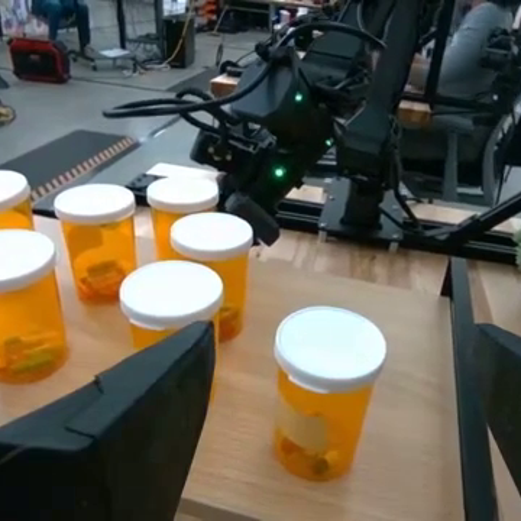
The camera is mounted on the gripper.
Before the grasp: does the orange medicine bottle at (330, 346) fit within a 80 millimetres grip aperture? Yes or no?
Yes.

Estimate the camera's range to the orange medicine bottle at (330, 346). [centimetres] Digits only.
18.8

